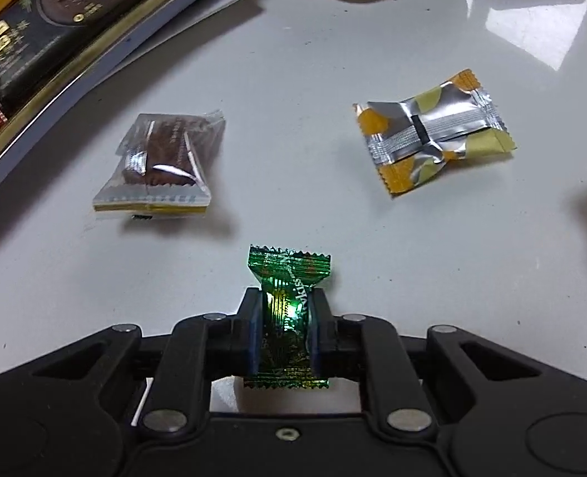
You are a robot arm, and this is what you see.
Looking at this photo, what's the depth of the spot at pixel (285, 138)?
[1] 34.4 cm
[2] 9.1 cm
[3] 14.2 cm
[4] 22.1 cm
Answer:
4
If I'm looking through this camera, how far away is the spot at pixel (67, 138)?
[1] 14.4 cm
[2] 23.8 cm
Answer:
2
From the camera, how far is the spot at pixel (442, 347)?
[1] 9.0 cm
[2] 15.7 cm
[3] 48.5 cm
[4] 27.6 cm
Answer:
1
